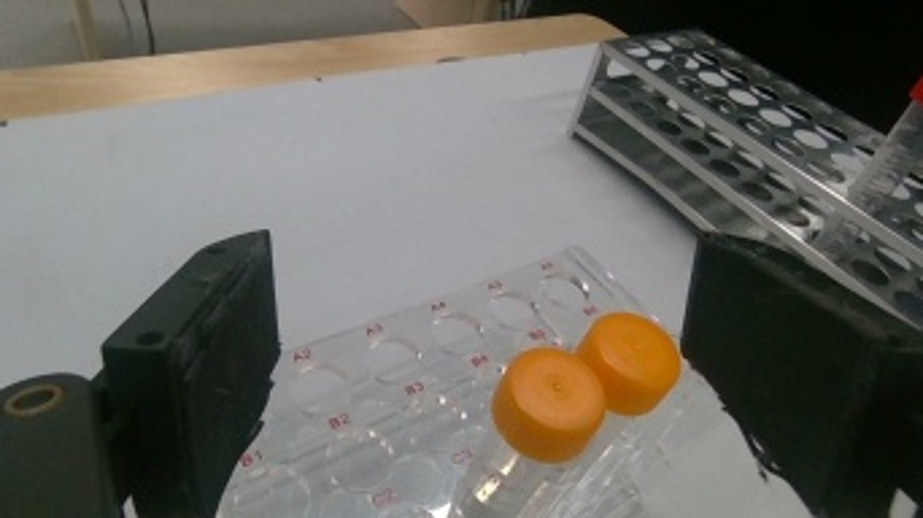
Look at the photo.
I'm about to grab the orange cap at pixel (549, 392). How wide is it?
approximately 2.0 centimeters
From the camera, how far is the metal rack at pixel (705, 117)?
approximately 33.5 centimeters
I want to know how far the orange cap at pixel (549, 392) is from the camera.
approximately 11.3 centimeters
